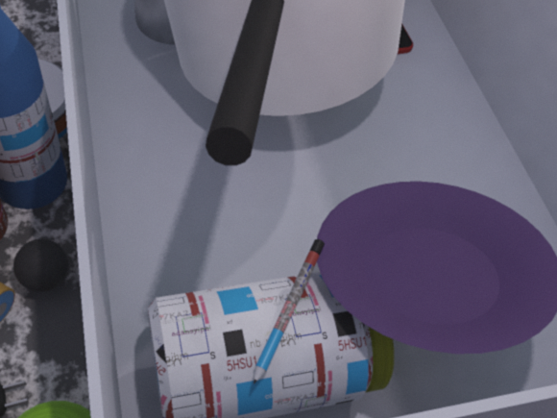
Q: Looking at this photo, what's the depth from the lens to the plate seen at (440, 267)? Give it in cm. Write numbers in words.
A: Forty-two centimetres.
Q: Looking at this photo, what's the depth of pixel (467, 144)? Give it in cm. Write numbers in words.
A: Sixty centimetres.
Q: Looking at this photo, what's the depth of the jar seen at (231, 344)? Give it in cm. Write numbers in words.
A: Thirty-seven centimetres.
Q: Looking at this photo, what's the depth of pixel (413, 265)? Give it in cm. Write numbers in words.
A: Forty-two centimetres.
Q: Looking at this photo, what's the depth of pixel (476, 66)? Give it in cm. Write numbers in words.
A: Sixty-five centimetres.
